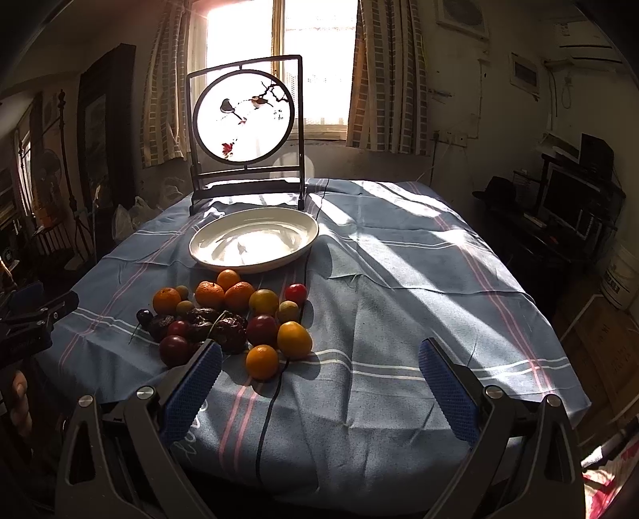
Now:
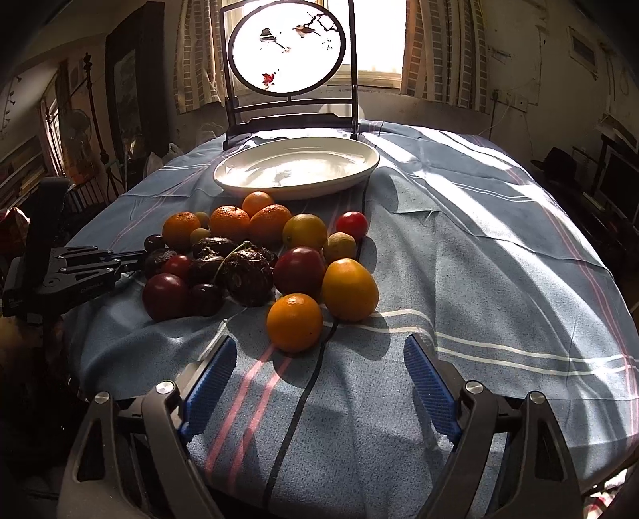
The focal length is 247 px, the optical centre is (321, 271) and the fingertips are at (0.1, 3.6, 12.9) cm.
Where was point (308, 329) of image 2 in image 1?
[271, 365]
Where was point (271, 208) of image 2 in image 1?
[239, 285]
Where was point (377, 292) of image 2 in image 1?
[311, 341]
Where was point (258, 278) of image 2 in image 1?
[237, 336]
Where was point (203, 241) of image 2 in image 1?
[195, 311]
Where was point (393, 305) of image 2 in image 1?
[322, 347]
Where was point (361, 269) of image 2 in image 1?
[300, 327]
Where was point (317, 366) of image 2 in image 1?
[278, 386]
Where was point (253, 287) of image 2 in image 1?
[233, 342]
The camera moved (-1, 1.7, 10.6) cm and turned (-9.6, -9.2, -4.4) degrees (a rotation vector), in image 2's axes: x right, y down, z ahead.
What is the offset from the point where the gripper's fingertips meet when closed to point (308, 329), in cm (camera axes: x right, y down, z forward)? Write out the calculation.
Same point in image 1: (271, 365)
Lens distortion: too large to triangulate
Depth by eye ≈ 13.8 cm
Right of the camera = (x − centre x) × depth / focal length = (308 − 321) × 13.8 / 247 = -0.7 cm
Down from the camera = (y − centre y) × depth / focal length = (329 − 271) × 13.8 / 247 = 3.2 cm
From the fingertips = (right, down, depth) − fingertips = (-0.7, 3.2, 13.8) − (0.1, 3.6, 12.9) = (-0.8, -0.4, 0.9) cm
Between the fingers? maybe
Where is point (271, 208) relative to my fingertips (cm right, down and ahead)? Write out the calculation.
Same point in image 1: (239, 285)
Lens distortion: too large to triangulate
Depth by eye ≈ 21.9 cm
Right of the camera ≈ -4.6 cm
Down from the camera ≈ -5.8 cm
From the fingertips = (right, down, depth) − fingertips = (-4.6, -5.8, 21.9) − (0.1, 3.6, 12.9) = (-4.7, -9.4, 9.0) cm
Between the fingers? no
